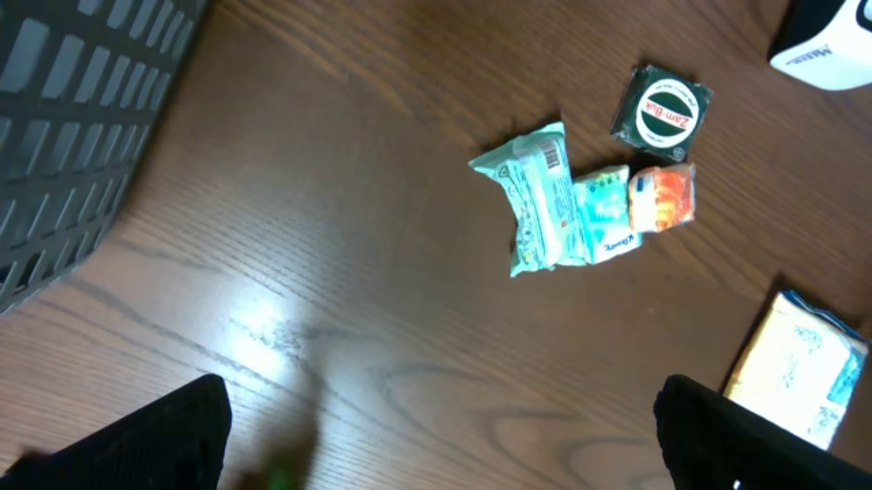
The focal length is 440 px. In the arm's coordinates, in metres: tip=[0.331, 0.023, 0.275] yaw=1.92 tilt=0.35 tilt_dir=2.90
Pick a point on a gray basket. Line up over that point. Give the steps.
Gray basket: at (91, 52)
Going straight down, the gripper lands at: (370, 229)
Offset right in the picture ≈ -0.131 m
Offset up in the picture ≈ 0.101 m
Picture right, in the arm's axes = (cos(yaw), sin(yaw)) = (cos(1.92), sin(1.92)) = (-0.342, 0.940)
Picture up, in the arm's axes = (-sin(yaw), cos(yaw)) = (-0.940, -0.342)
Move = offset right · picture right + offset up · picture up = -0.131 · (-0.342, 0.940) + 0.101 · (-0.940, -0.342) = (-0.050, -0.158) m
Target = tip + move = (0.331, 0.023) + (-0.050, -0.158) = (0.281, -0.135) m
Length of the move = √((-0.050)² + (-0.158)²) = 0.166 m
Lined up to begin with (within 0.02 m)? 0.166 ≥ 0.02, so no
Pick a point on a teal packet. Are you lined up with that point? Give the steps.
Teal packet: at (527, 164)
Going straight down, the gripper lands at: (370, 229)
Offset right in the picture ≈ 0.121 m
Offset up in the picture ≈ 0.055 m
Picture right, in the arm's axes = (cos(yaw), sin(yaw)) = (cos(1.92), sin(1.92)) = (-0.342, 0.940)
Picture up, in the arm's axes = (-sin(yaw), cos(yaw)) = (-0.940, -0.342)
Move = offset right · picture right + offset up · picture up = 0.121 · (-0.342, 0.940) + 0.055 · (-0.940, -0.342) = (-0.093, 0.095) m
Target = tip + move = (0.331, 0.023) + (-0.093, 0.095) = (0.238, 0.118) m
Length of the move = √((-0.093)² + 0.095²) = 0.133 m
Lined up (within 0.02 m)? 0.133 ≥ 0.02, so no
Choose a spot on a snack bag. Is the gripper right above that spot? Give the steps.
Snack bag: at (661, 185)
Going straight down, the gripper lands at: (370, 229)
Offset right in the picture ≈ 0.228 m
Offset up in the picture ≈ 0.039 m
Picture right, in the arm's axes = (cos(yaw), sin(yaw)) = (cos(1.92), sin(1.92)) = (-0.342, 0.940)
Picture up, in the arm's axes = (-sin(yaw), cos(yaw)) = (-0.940, -0.342)
Move = offset right · picture right + offset up · picture up = 0.228 · (-0.342, 0.940) + 0.039 · (-0.940, -0.342) = (-0.115, 0.201) m
Target = tip + move = (0.331, 0.023) + (-0.115, 0.201) = (0.216, 0.224) m
Length of the move = √((-0.115)² + 0.201²) = 0.232 m
Lined up (within 0.02 m)? 0.232 ≥ 0.02, so no
